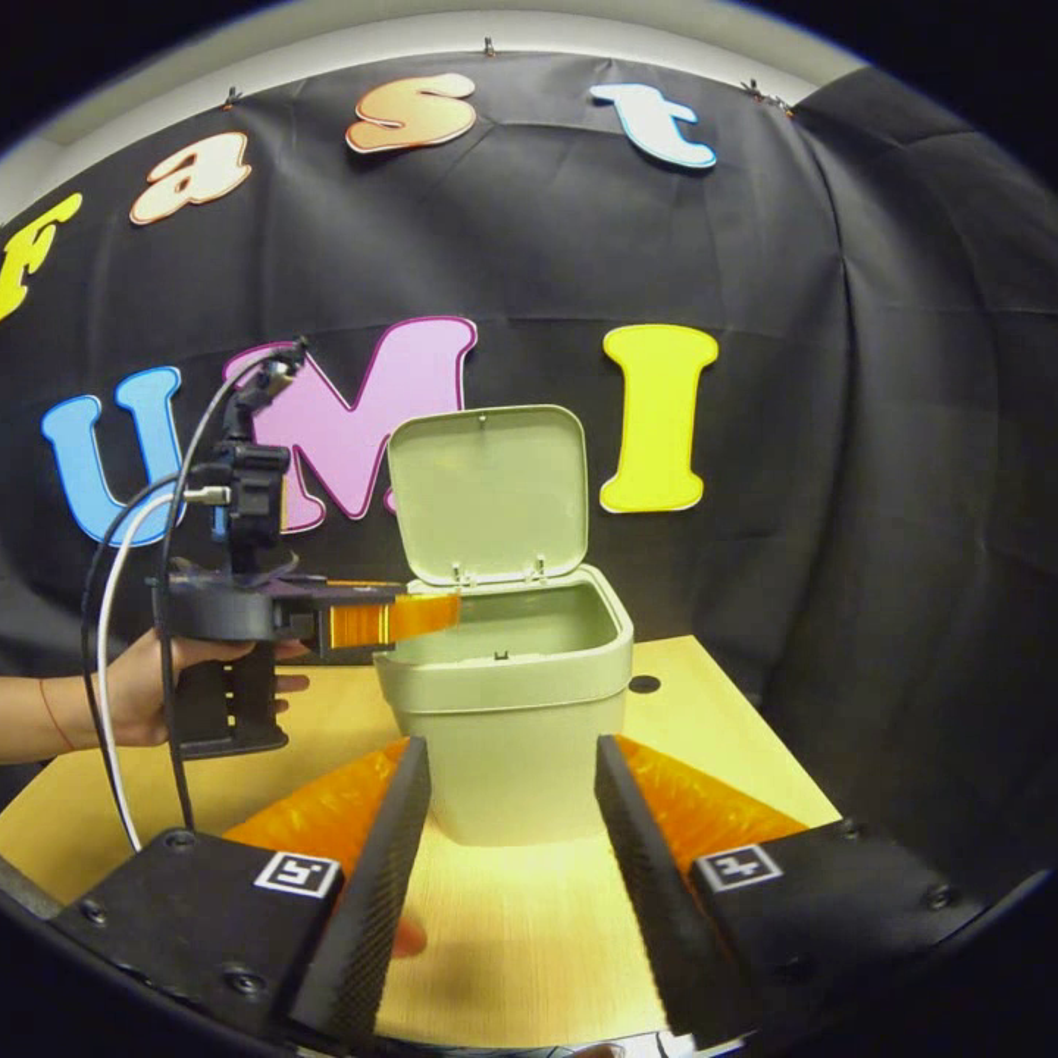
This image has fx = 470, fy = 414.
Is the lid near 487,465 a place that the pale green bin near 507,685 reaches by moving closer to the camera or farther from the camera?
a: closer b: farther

b

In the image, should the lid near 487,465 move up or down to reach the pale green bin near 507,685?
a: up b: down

b

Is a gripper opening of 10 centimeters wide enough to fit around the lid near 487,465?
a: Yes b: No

b

